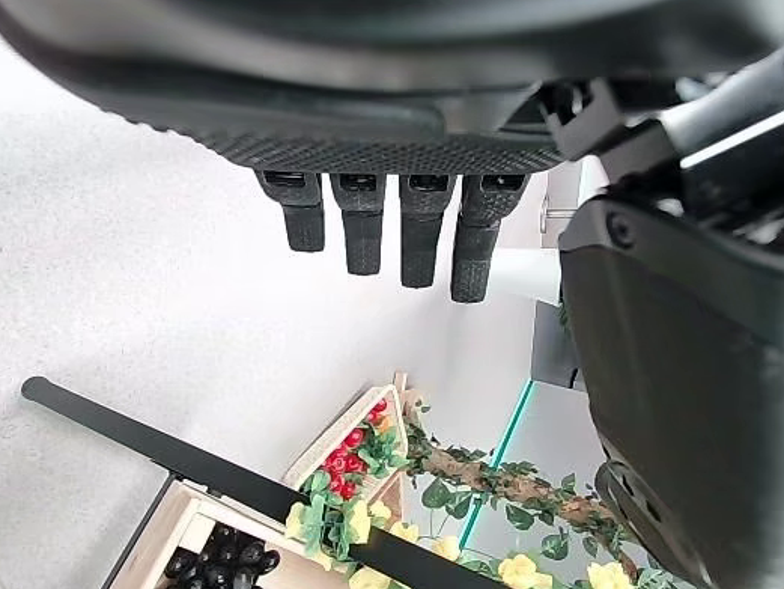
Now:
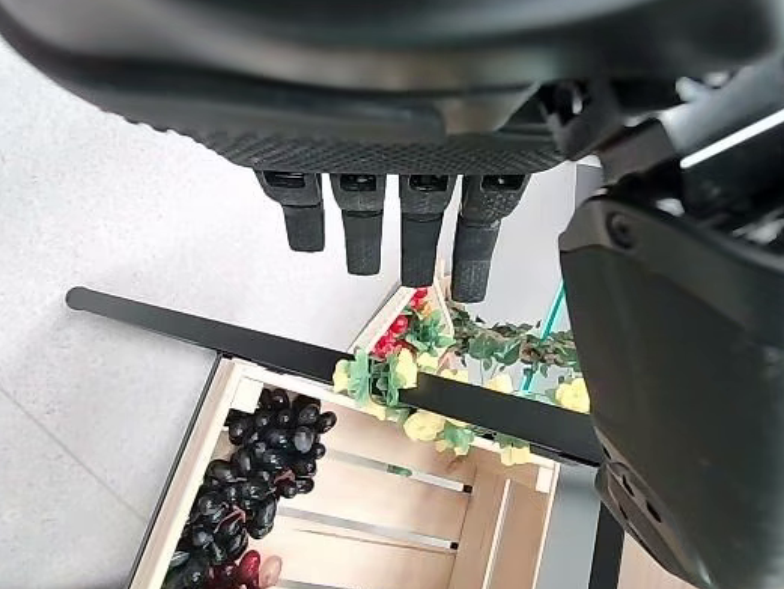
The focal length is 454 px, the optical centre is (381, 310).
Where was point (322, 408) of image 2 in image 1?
[267, 547]
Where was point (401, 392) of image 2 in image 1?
[351, 547]
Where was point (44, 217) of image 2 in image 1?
[24, 306]
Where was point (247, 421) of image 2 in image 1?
[189, 556]
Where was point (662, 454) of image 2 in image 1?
on the gripper
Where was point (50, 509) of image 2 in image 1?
out of view
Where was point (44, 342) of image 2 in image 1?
out of view
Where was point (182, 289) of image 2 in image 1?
[143, 386]
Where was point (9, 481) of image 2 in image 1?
out of view
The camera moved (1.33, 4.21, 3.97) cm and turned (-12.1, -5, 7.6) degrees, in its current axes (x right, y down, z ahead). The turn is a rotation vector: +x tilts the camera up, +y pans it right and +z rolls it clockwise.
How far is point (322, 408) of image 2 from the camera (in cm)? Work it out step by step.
Same point in image 1: (267, 547)
Lens distortion: small
Without the rotation = (267, 547) rotated by (12.1, 5, -7.6) degrees = (339, 442)
Shift in y = 442 - 408 = 34 px
Pixels from centre = 442 - 310 = 132 px
Depth = (focal length * move down - pixels from centre * move ahead) / shift = (454 * 4.21 - 132 * 3.97) / 34 = (1911.34 - 524.04) / 34 = 1387.3 / 34 = 40.8 cm
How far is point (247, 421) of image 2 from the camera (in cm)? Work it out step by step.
Same point in image 1: (189, 556)
Lens distortion: small
Without the rotation = (189, 556) rotated by (12.1, 5, -7.6) degrees = (272, 456)
Shift in y = 456 - 421 = 35 px
Pixels from centre = 456 - 310 = 146 px
Depth = (focal length * move down - pixels from centre * move ahead) / shift = (454 * 4.21 - 146 * 3.97) / 35 = (1911.34 - 579.62) / 35 = 1331.72 / 35 = 38.0 cm
